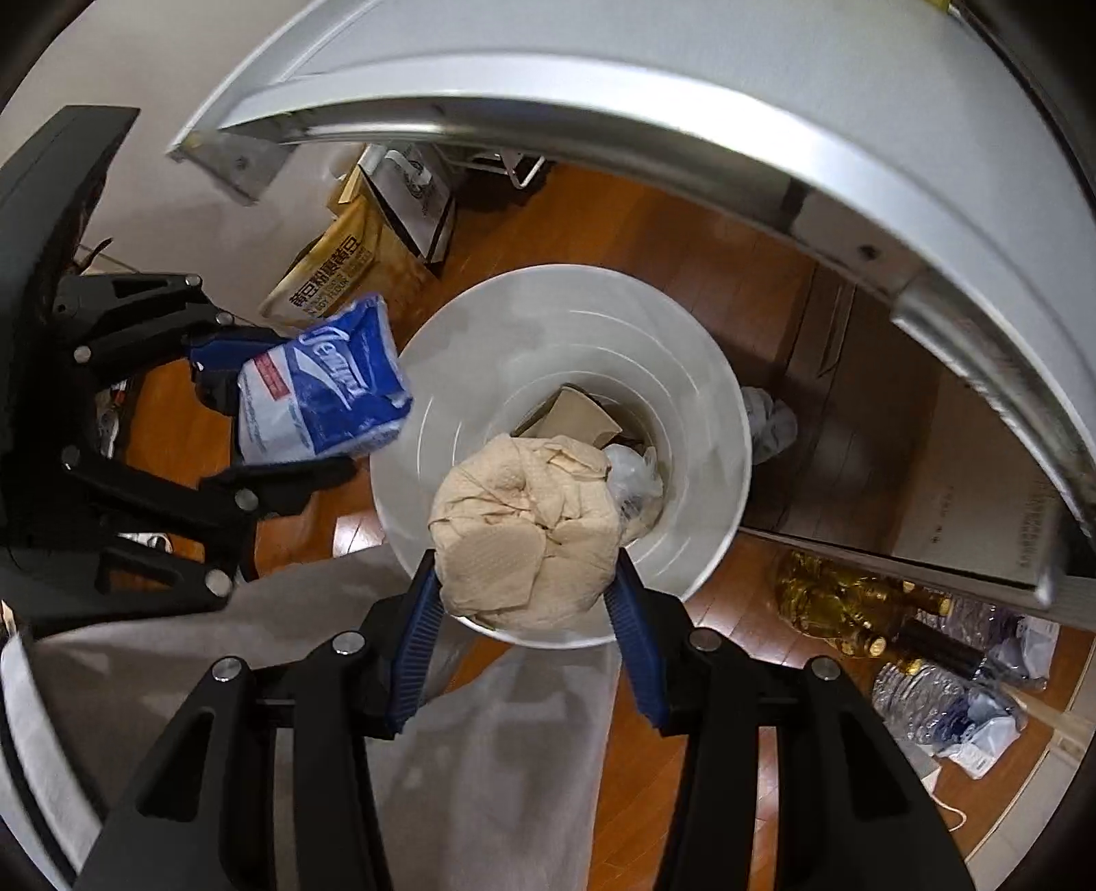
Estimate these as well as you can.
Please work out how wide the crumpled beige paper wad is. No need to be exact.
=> 5 cm
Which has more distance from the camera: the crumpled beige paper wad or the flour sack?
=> The flour sack
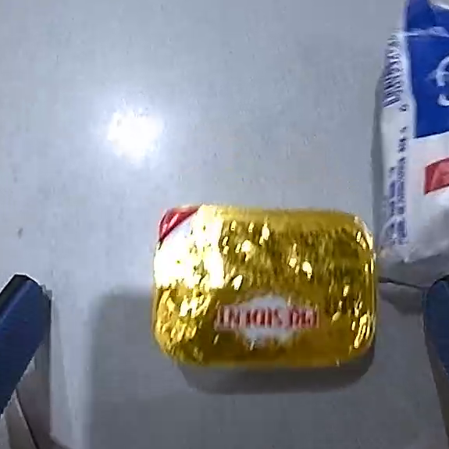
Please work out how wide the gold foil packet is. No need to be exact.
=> 5 cm
